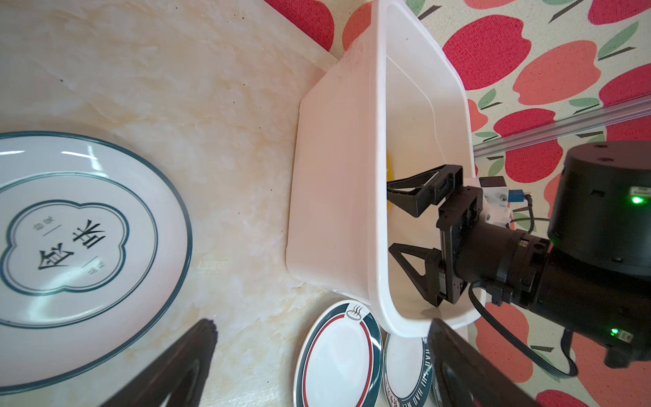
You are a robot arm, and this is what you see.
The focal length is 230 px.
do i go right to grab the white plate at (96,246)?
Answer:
No
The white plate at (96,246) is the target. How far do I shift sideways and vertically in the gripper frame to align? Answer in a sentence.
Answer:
Move 19.8 cm left and 3.8 cm down.
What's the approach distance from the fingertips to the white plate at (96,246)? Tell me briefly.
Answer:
Still 10.4 cm.
